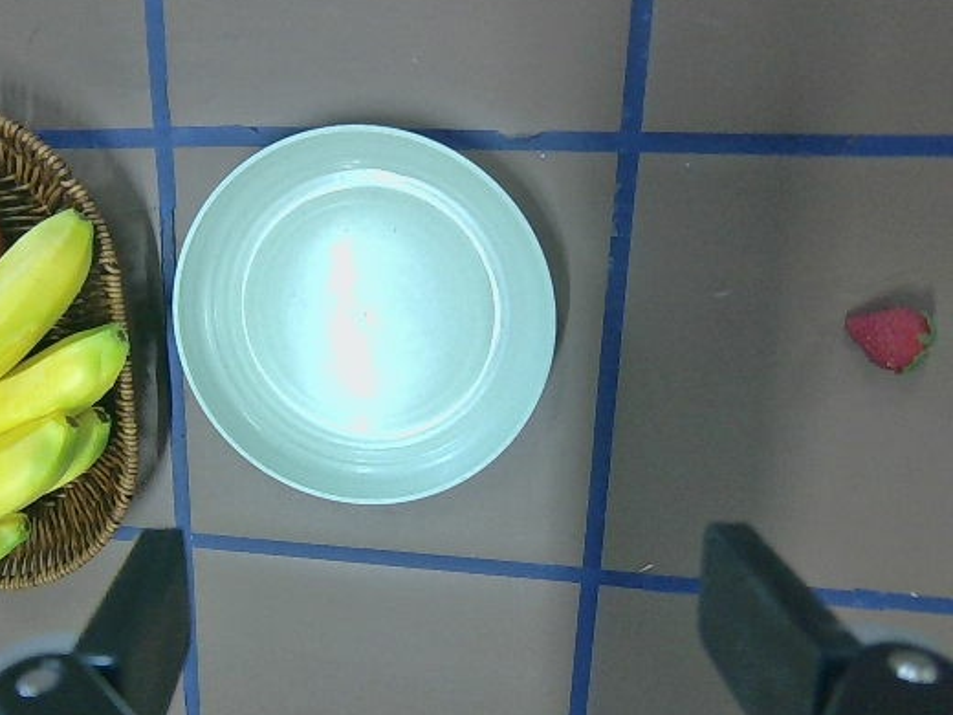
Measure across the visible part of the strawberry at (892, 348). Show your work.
Actual size ≈ 3.1 cm
Edge pixels: (885, 308), (897, 373)
Apparent size = √((897 - 885)² + (373 - 308)²) = 66 px
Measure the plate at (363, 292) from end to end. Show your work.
Actual size ≈ 19.8 cm
Edge pixels: (227, 177), (501, 452)
Apparent size = √((501 - 227)² + (452 - 177)²) = 388 px
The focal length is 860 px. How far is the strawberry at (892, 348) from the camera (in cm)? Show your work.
Distance from the camera = focal length × actual size / apparent size = 860 × 3.1 / 66 = 40.4 cm
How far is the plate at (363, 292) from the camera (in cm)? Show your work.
Distance from the camera = focal length × actual size / apparent size = 860 × 19.8 / 388 = 43.9 cm
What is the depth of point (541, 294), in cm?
42.3
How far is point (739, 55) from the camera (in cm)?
39.8
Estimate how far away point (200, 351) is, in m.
0.457
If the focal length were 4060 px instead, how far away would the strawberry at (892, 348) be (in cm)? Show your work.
Distance from the camera = focal length × actual size / apparent size = 4060 × 3.1 / 66 = 190.7 cm
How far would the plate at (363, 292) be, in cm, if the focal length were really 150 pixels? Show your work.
Distance from the camera = focal length × actual size / apparent size = 150 × 19.8 / 388 = 7.7 cm
